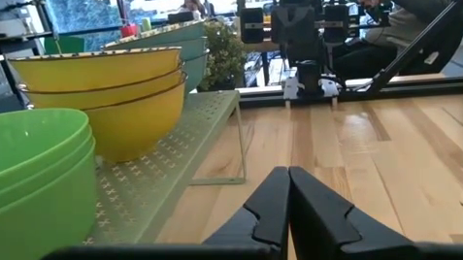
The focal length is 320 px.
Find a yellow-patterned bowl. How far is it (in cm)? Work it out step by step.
Pixel: (71, 72)
Edge pixels: (94, 53), (97, 88)
Size in pixels = √((97 − 94)² + (88 − 53)²) = 35 px
Real size ≈ 2.2 cm
Depth = focal length × real size / size in pixels = 320 × 2.2 / 35 = 20.1 cm
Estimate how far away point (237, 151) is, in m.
0.551
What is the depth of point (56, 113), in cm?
18.6
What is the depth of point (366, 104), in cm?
70.3
